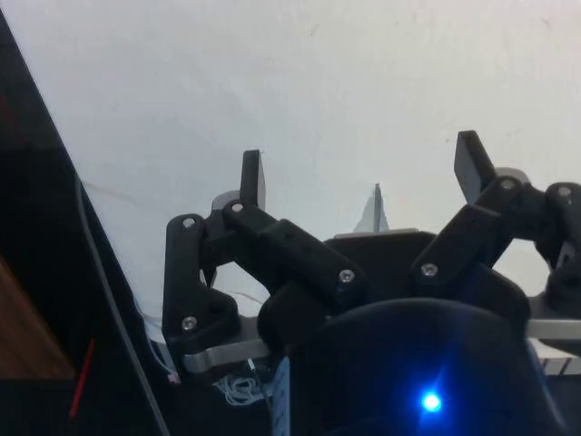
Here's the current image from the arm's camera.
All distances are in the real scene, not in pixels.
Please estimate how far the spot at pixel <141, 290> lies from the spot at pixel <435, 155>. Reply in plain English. Around 49.8 centimetres.
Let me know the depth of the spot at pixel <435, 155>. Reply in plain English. The camera is 67.2 centimetres from the spot at pixel <435, 155>.
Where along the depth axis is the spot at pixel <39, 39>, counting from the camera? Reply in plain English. I'd estimate 57.1 centimetres.
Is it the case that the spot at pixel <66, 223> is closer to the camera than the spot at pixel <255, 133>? no
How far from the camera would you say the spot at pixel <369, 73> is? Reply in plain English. Looks like 59.2 centimetres.
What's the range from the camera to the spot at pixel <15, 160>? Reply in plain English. The camera is 92.7 centimetres from the spot at pixel <15, 160>.
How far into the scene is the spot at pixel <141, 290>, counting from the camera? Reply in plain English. I'd say 87.8 centimetres.
